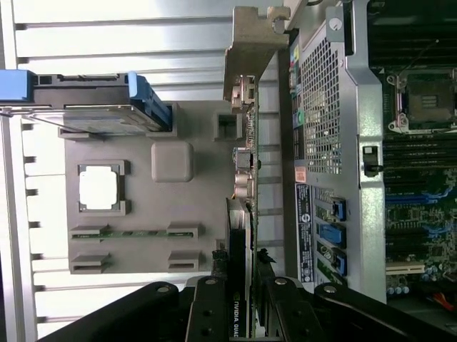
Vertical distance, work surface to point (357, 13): 142 mm
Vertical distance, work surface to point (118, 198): 15 mm
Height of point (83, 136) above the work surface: 45 mm
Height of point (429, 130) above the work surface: 0 mm
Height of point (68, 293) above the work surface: 0 mm
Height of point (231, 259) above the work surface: 203 mm
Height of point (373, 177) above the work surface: 155 mm
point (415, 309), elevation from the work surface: 22 mm
